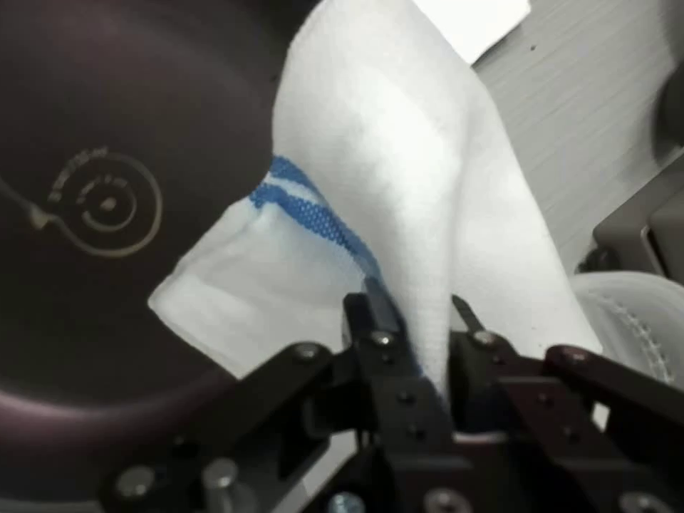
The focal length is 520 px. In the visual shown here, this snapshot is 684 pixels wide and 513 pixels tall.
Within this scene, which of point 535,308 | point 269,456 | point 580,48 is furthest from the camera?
point 580,48

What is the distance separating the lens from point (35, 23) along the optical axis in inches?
10.08

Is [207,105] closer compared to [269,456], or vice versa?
[269,456]

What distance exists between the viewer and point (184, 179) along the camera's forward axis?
0.295m

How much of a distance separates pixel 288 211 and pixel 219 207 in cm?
15.1

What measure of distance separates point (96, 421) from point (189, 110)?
18.3 centimetres

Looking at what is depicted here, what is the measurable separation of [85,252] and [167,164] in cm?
6.7

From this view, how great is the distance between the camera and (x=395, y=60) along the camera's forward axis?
0.464 feet

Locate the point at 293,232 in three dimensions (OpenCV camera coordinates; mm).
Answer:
(-15, -8, 163)

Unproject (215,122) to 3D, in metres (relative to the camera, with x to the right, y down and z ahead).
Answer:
(-0.073, -0.077, 0.295)

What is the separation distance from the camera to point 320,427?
121mm

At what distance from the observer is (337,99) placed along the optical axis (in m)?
0.140

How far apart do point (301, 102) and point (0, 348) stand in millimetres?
229

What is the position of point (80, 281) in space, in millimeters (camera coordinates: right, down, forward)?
(-145, 14, 280)

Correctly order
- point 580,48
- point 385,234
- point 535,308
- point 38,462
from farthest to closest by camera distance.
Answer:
point 580,48 → point 38,462 → point 535,308 → point 385,234

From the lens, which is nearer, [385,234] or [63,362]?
[385,234]

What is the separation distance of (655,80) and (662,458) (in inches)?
15.47

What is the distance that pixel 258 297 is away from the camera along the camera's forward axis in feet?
0.564

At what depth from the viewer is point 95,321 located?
0.934 ft

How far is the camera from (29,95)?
0.260 metres

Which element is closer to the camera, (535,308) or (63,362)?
(535,308)

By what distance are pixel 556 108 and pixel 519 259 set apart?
261 millimetres

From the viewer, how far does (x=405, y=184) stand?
134 millimetres
